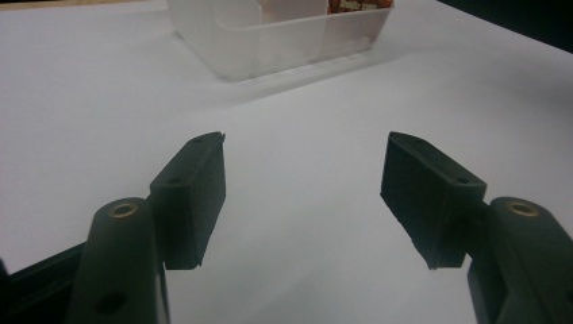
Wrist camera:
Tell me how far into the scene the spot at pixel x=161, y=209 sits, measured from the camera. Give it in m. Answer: 0.074 m
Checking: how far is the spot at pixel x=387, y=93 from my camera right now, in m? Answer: 0.303 m
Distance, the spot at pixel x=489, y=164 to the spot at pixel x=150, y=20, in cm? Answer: 38.8 cm
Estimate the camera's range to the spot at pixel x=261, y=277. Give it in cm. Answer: 14.9 cm
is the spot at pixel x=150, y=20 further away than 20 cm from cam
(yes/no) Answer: yes
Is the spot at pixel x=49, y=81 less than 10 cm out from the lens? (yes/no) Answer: no
